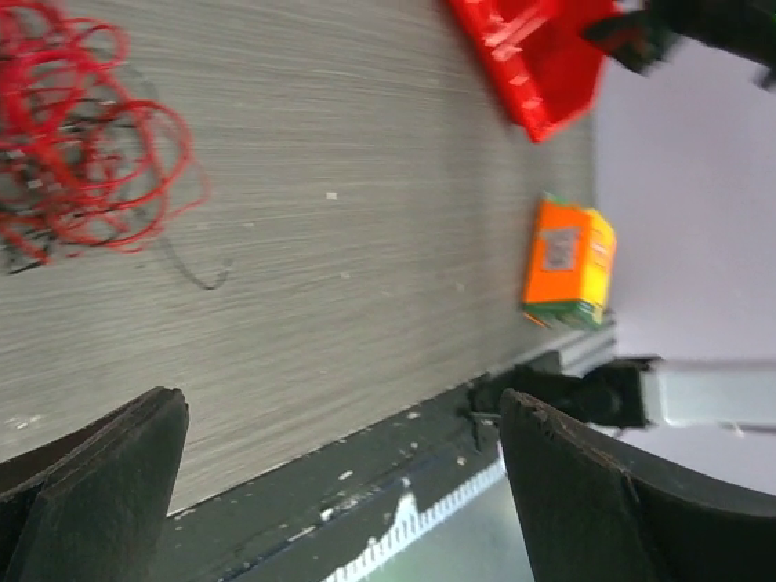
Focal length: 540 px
What is the camera-frame offset (left/right, up/down, forward/back) of the orange box @ x=575, y=240 relative to the red tray @ x=543, y=69? In centimetres, please. -> Right by 2.9 centimetres, then down by 20.0 centimetres, then back by 1.6 centimetres.
Hey, can you tell me if the orange box @ x=575, y=240 is narrower than 21 centimetres? (Y/N) -> Y.
